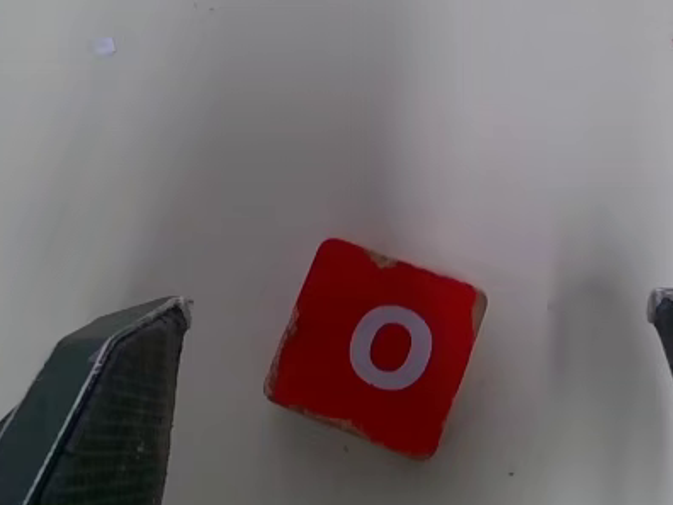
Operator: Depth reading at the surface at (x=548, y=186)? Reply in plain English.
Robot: That's 13.0 centimetres.
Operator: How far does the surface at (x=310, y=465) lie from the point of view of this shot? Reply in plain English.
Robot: Its depth is about 11.3 centimetres.
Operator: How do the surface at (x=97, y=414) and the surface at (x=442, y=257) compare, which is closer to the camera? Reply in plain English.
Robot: Closer: the surface at (x=97, y=414)
